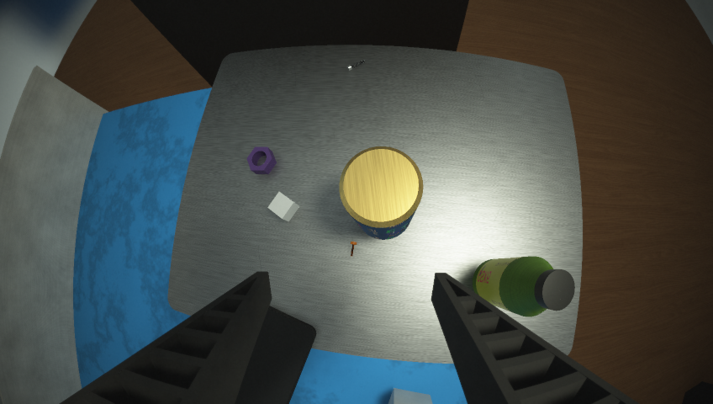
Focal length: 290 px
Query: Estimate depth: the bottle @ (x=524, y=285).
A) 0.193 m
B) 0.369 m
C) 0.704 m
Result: A)
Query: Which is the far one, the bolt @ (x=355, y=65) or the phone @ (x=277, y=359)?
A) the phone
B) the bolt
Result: B)
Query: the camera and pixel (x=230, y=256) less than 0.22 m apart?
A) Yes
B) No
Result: B)
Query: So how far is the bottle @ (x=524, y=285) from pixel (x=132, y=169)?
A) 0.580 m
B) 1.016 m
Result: A)
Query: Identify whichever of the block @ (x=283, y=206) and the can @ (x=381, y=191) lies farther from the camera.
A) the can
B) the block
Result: B)
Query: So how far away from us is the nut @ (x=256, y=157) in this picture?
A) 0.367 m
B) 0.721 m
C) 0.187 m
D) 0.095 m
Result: A)
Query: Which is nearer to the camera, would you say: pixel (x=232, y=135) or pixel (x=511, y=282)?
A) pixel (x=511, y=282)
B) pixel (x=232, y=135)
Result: A)
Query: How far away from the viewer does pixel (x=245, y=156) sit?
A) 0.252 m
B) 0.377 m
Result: B)
